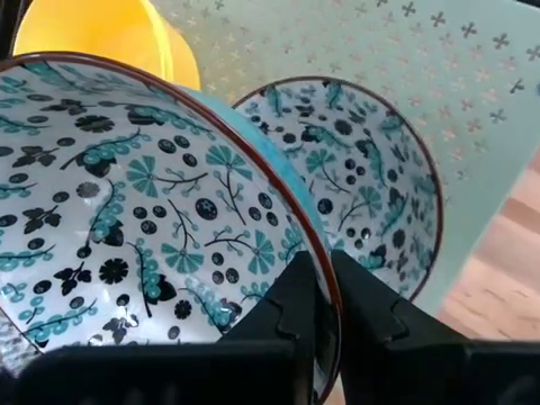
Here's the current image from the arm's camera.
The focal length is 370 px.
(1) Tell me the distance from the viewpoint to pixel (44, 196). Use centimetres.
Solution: 14.4 cm
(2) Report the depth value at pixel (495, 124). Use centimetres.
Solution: 17.7 cm
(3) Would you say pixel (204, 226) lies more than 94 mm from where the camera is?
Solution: Yes
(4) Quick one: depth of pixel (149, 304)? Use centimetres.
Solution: 15.4 cm
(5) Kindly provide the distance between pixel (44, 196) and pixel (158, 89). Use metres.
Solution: 0.088 m
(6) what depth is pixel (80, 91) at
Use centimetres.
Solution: 11.4 cm
